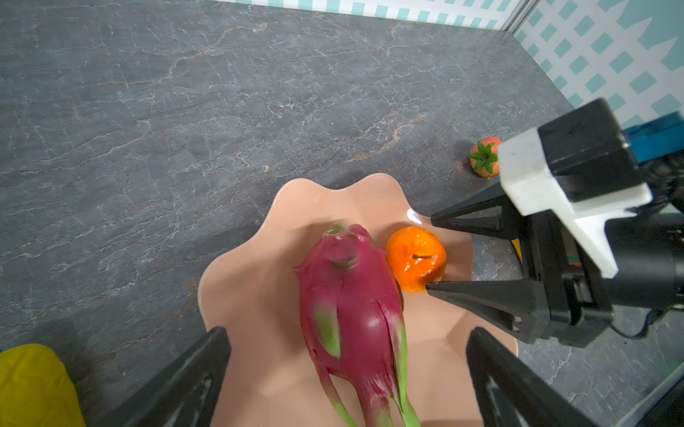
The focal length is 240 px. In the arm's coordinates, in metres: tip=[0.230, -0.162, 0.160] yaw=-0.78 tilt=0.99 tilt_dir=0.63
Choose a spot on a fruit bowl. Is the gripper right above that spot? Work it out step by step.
Fruit bowl: at (248, 294)
Where the gripper would land: (314, 346)
Error right in the image ≈ -0.052 m
Error up in the image ≈ 0.036 m
Image right, in the arm's axes = (cos(yaw), sin(yaw)) = (cos(-0.78), sin(-0.78)) = (0.711, -0.703)
Image up, in the arm's axes = (-sin(yaw), cos(yaw)) = (0.703, 0.711)
Move = error right × image right + error up × image up = -0.052 × (0.711, -0.703) + 0.036 × (0.703, 0.711) = (-0.012, 0.062) m
Goal = tip + move = (0.230, -0.162) + (-0.012, 0.062) = (0.218, -0.100) m
Length of the move = √((-0.012)² + 0.062²) = 0.063 m
Lined up (within 0.02 m)? 0.063 ≥ 0.02, so no
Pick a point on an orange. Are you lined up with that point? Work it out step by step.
Orange: at (416, 254)
Where the gripper would land: (314, 346)
Error right in the image ≈ 0.092 m
Error up in the image ≈ 0.070 m
Image right, in the arm's axes = (cos(yaw), sin(yaw)) = (cos(-0.78), sin(-0.78)) = (0.711, -0.703)
Image up, in the arm's axes = (-sin(yaw), cos(yaw)) = (0.703, 0.711)
Move = error right × image right + error up × image up = 0.092 × (0.711, -0.703) + 0.070 × (0.703, 0.711) = (0.115, -0.015) m
Goal = tip + move = (0.230, -0.162) + (0.115, -0.015) = (0.345, -0.177) m
Length of the move = √(0.115² + (-0.015)²) = 0.116 m
Lined up (within 0.02 m)? 0.116 ≥ 0.02, so no
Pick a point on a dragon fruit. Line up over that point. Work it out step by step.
Dragon fruit: at (350, 294)
Where the gripper would land: (314, 346)
Error right in the image ≈ 0.021 m
Error up in the image ≈ 0.029 m
Image right, in the arm's axes = (cos(yaw), sin(yaw)) = (cos(-0.78), sin(-0.78)) = (0.711, -0.703)
Image up, in the arm's axes = (-sin(yaw), cos(yaw)) = (0.703, 0.711)
Move = error right × image right + error up × image up = 0.021 × (0.711, -0.703) + 0.029 × (0.703, 0.711) = (0.035, 0.006) m
Goal = tip + move = (0.230, -0.162) + (0.035, 0.006) = (0.265, -0.156) m
Length of the move = √(0.035² + 0.006²) = 0.036 m
Lined up before moving (within 0.02 m)? 0.036 ≥ 0.02, so no
